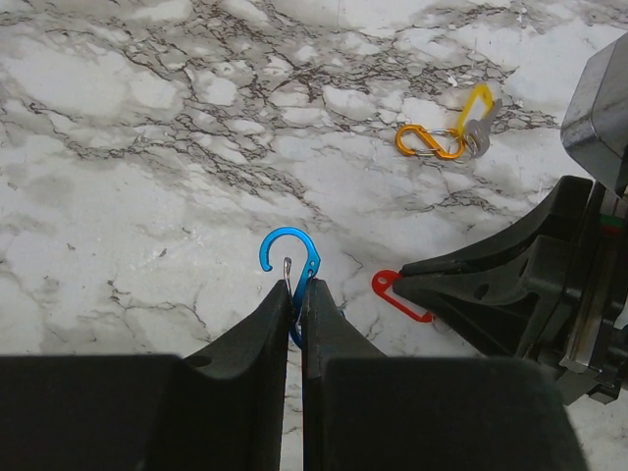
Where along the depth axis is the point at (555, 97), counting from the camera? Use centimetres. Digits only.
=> 29.8
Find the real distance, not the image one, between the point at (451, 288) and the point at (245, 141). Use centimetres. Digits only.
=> 16.3
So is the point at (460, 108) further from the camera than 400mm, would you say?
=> no
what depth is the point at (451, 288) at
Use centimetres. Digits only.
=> 19.2
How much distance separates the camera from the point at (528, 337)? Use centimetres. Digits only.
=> 15.8
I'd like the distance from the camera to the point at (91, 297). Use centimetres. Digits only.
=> 23.2
